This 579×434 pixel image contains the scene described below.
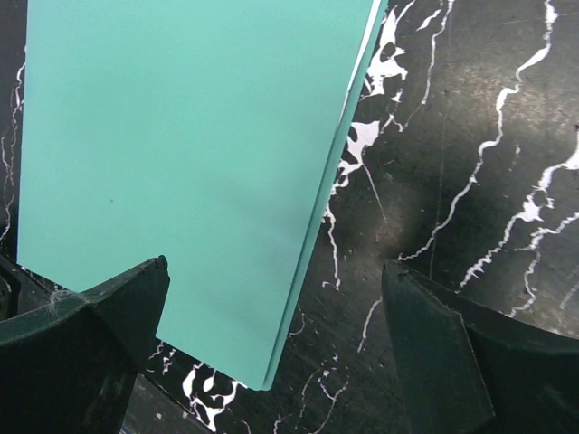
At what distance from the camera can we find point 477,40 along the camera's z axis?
0.18m

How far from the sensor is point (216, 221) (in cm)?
25.3

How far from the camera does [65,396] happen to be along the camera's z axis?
0.08 m

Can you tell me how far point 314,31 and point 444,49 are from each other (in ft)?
0.22

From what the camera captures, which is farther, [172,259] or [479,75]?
[172,259]

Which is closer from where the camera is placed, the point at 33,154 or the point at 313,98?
the point at 313,98

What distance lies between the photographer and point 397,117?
197mm

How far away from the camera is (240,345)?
0.26 meters

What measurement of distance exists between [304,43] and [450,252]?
13.2 cm

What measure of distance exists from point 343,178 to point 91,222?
8.14 inches

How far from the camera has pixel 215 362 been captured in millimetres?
276

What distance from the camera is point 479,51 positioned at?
0.18 m

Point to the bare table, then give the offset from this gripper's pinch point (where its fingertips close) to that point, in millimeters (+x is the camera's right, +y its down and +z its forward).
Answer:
(274, 267), offset (-2, 12, 91)

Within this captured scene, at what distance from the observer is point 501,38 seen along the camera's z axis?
0.567 feet

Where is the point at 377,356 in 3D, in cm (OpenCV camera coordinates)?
(5.1, 8.0, 22.4)

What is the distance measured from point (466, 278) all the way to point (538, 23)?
0.390 ft

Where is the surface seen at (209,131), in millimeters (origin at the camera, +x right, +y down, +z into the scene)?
(-50, -53, 244)

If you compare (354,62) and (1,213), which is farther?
(1,213)

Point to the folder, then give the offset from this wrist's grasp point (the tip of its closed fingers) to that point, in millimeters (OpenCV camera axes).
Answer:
(179, 154), offset (-65, -60, 109)
